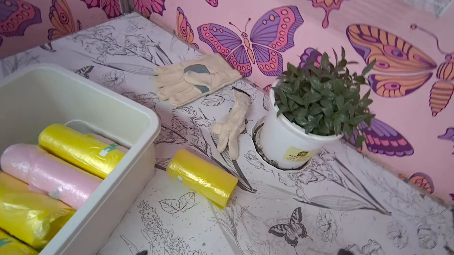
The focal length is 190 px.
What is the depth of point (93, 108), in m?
0.33
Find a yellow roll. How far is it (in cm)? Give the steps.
Pixel: (204, 178)
Opposite edges: (171, 158), (231, 193)
Size in pixels = √((231 - 171)² + (193 - 158)²) = 69 px
Physical size ≈ 12.7 cm
Distance = focal length · physical size / size in pixels = 190 · 12.7 / 69 = 35.0 cm
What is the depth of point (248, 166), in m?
0.45
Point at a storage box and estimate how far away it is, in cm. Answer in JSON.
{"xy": [43, 95], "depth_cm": 29.9}
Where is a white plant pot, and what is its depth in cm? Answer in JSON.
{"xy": [289, 146], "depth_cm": 39.3}
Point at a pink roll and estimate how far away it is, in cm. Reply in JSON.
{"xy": [52, 177], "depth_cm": 26.9}
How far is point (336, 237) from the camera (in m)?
0.41
